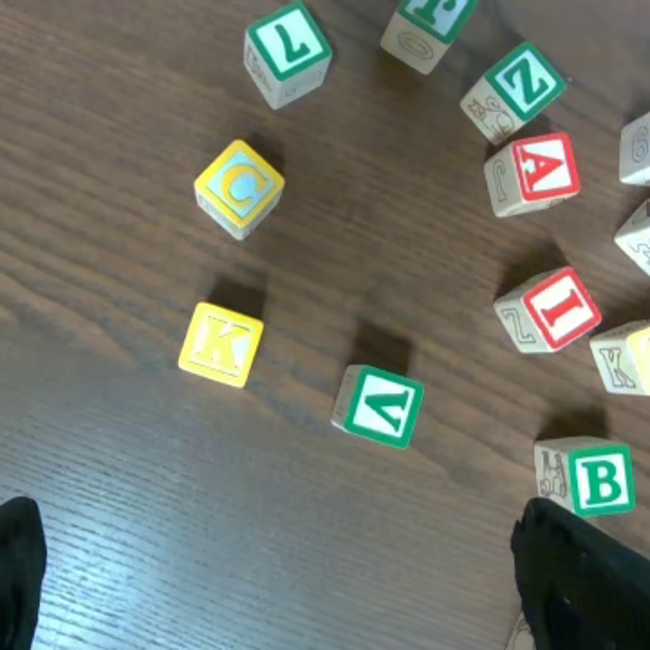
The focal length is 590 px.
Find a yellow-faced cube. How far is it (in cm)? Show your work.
Location: (224, 333)
Opposite edges: (209, 378), (232, 311)
Size in pixels = sqrt((232 - 209)^2 + (378 - 311)^2) = 71 px
Actual size ≈ 3.0 cm
Depth = focal length * actual size / size in pixels = 590 * 3.0 / 71 = 24.9 cm
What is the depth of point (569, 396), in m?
0.294
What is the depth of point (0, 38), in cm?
28.2
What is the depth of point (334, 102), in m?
0.294
